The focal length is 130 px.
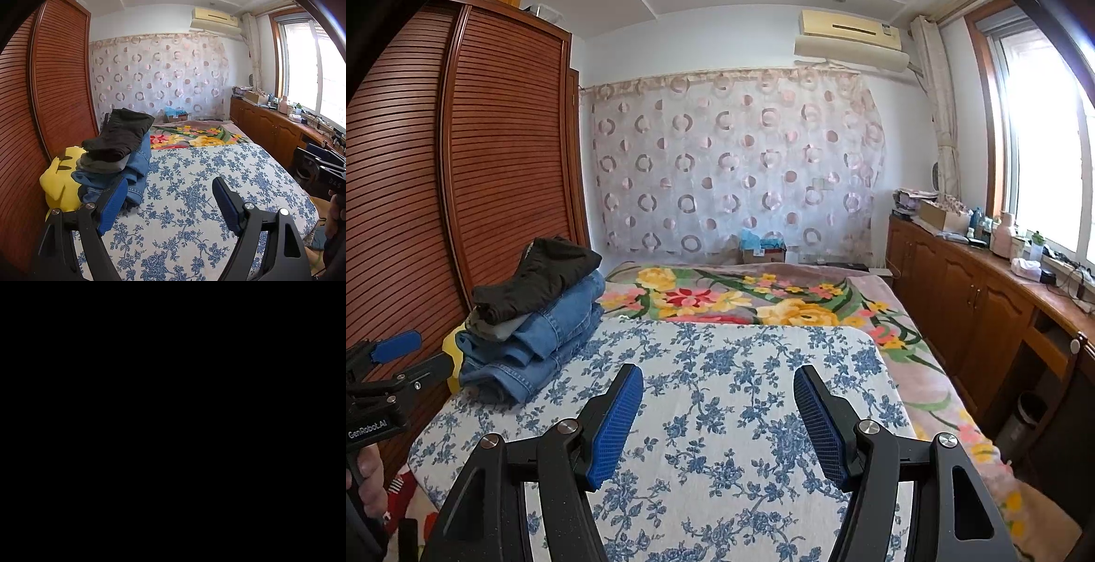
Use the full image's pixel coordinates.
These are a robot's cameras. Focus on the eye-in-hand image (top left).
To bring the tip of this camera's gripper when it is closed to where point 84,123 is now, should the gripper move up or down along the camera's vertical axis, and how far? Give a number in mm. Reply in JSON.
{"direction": "up", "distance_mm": 230}

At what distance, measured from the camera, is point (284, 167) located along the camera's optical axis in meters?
1.098

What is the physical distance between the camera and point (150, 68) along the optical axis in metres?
1.817

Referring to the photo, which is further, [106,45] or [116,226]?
[106,45]

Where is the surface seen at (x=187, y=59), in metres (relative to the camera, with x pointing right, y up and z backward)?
(0.288, 1.355, -1.794)

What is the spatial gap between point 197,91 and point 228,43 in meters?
1.123

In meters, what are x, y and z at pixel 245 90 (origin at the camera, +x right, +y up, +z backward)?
(1.207, 0.877, -1.777)

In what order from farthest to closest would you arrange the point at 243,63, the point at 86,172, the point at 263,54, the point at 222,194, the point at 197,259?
the point at 243,63
the point at 263,54
the point at 86,172
the point at 197,259
the point at 222,194

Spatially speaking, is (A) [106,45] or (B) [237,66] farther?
(B) [237,66]

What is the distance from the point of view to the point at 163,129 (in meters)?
1.403

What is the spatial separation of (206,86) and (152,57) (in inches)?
38.82

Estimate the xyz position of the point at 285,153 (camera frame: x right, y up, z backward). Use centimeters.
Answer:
(128.6, -9.2, -108.4)

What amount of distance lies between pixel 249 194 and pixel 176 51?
2.141 meters

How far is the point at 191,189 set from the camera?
1.117 feet

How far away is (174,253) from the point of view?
192 mm

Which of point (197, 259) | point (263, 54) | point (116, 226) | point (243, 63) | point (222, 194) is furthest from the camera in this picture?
point (243, 63)

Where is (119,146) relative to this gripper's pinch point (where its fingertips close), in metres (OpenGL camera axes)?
(-0.109, 0.032, -0.144)

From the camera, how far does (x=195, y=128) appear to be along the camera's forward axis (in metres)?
1.423

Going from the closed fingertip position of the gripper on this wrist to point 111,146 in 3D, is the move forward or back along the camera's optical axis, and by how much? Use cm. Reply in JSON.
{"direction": "forward", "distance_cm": 13.3}

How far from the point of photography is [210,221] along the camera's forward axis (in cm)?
25.1

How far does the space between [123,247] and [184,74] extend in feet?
7.176

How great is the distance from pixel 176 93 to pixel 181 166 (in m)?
1.855

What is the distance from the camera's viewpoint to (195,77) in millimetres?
1934

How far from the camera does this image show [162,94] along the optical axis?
79.97 inches

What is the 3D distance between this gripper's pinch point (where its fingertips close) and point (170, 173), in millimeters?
276

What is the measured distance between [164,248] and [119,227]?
0.358ft

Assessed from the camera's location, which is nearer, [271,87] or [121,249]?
[121,249]
